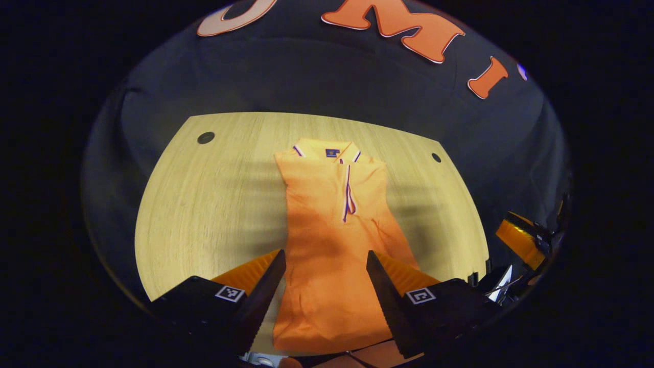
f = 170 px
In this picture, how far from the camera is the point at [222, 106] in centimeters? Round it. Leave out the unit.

42

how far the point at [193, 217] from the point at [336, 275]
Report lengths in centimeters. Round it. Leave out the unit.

31

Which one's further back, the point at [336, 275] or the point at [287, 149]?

point at [287, 149]

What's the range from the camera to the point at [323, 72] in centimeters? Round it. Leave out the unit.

36

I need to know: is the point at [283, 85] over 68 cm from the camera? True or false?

False

